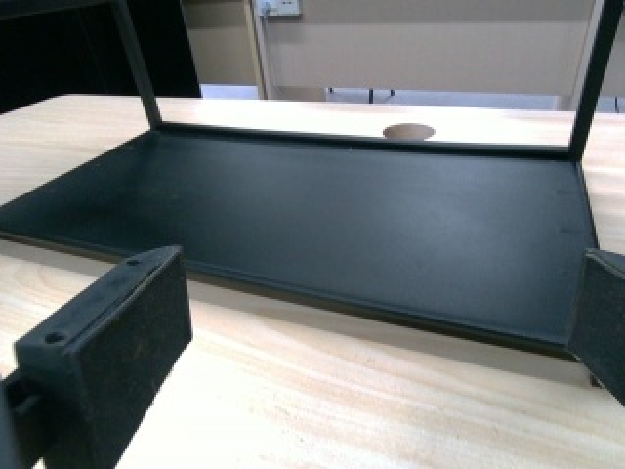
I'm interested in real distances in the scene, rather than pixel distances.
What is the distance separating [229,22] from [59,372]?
174.2 centimetres

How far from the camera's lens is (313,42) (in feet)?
4.99

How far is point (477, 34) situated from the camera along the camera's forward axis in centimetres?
130.2

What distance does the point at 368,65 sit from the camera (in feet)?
4.90

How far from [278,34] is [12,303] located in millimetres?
1500

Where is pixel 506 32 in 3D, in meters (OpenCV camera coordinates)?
(0.598, -0.622, 1.267)

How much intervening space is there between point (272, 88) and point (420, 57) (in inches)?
22.46

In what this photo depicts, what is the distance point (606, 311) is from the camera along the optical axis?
0.08 meters

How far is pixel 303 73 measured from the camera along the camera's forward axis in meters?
1.60

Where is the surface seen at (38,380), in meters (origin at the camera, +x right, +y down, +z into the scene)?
(-0.040, 0.021, 0.063)

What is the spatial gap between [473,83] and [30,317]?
144.2 centimetres

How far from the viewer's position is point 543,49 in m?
1.25

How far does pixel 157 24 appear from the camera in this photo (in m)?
1.31

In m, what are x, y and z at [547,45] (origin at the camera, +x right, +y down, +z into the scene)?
(0.715, -0.573, 1.241)

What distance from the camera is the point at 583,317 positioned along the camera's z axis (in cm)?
8.8

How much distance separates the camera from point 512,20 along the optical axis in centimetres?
124.4
